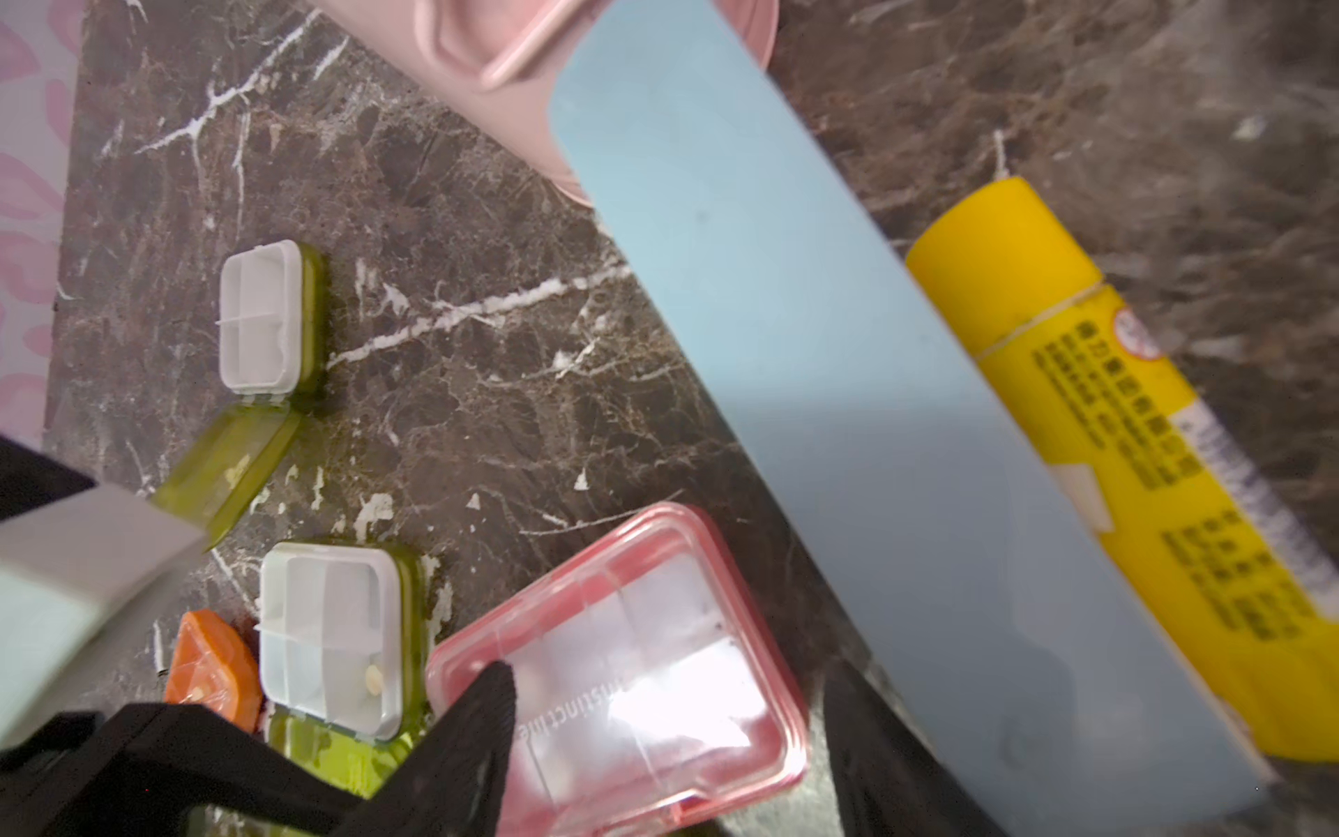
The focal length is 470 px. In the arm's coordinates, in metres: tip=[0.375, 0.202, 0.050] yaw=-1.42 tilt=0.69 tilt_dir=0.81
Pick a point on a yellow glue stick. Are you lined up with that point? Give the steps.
Yellow glue stick: pixel (1124, 448)
Where the gripper would land if lowered vertically: (716, 638)
Gap right in the image ≈ 0.076 m
Gap up in the image ≈ 0.045 m
Image right, in the arm's axes = (cos(yaw), sin(yaw)) = (cos(-1.42), sin(-1.42)) = (0.150, -0.989)
Image up, in the arm's axes = (-sin(yaw), cos(yaw)) = (0.989, 0.150)
Move = gap right × image right + gap up × image up = 0.076 × (0.150, -0.989) + 0.045 × (0.989, 0.150) = (0.056, -0.068) m
Goal = tip + move = (0.375, 0.202) + (0.056, -0.068) = (0.431, 0.134) m
Length of the move = √(0.056² + (-0.068)²) = 0.088 m
Lined up (within 0.02 m)? 0.088 ≥ 0.02, so no
